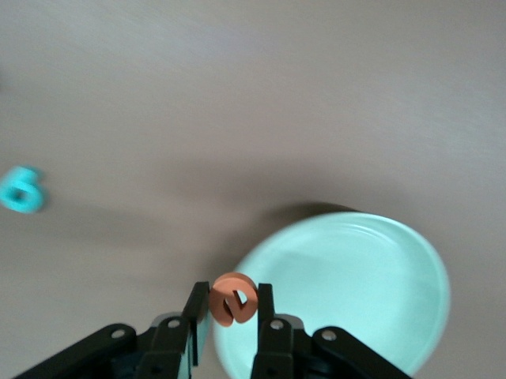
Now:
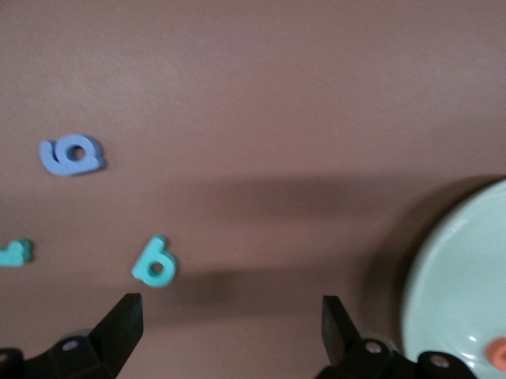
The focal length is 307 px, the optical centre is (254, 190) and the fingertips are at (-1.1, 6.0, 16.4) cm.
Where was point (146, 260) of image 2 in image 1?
[8, 185]
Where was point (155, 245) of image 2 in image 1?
[25, 175]
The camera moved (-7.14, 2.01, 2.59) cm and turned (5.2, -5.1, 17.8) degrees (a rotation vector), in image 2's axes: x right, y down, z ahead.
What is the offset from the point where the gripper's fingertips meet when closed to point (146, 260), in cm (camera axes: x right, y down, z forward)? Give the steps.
In image 1: (8, 185)
Lens distortion: small
Without the rotation = (8, 185) rotated by (-5.2, 5.1, -17.8) degrees = (60, 280)
Shift in x = 60 - 146 = -86 px
Pixels from centre = 60 - 254 = -194 px
Depth = (focal length * move right - pixels from centre * move ahead) / shift = (307 * (-7.14) - (-194) * 2.59) / (-86) = (-2191.98 - (-502.46)) / (-86) = -1689.52 / (-86) = 19.6 cm
Right of the camera = (x - centre x) * depth / focal length = (146 - 254) * 19.6 / 307 = -6.9 cm
Down from the camera = (y - centre y) * depth / focal length = (260 - 190) * 19.6 / 307 = 4.5 cm
From the fingertips = (right, down, depth) - fingertips = (-6.9, 4.5, 19.6) - (-1.1, 6.0, 16.4) = (-5.8, -1.5, 3.2) cm
If I closed now, would that point be between the fingertips? no
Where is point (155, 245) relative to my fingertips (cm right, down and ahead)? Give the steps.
In image 1: (25, 175)
Lens distortion: small
Without the rotation = (25, 175) rotated by (-5.2, 5.1, -17.8) degrees = (73, 266)
Shift in x = 73 - 155 = -82 px
Pixels from centre = 73 - 254 = -181 px
Depth = (focal length * move right - pixels from centre * move ahead) / shift = (307 * (-7.14) - (-181) * 2.59) / (-82) = (-2191.98 - (-468.79)) / (-82) = -1723.19 / (-82) = 21.0 cm
Right of the camera = (x - centre x) * depth / focal length = (155 - 254) * 21.0 / 307 = -6.8 cm
Down from the camera = (y - centre y) * depth / focal length = (245 - 190) * 21.0 / 307 = 3.8 cm
From the fingertips = (right, down, depth) - fingertips = (-6.8, 3.8, 21.0) - (-1.1, 6.0, 16.4) = (-5.7, -2.2, 4.6) cm
If I closed now, would that point be between the fingertips? no
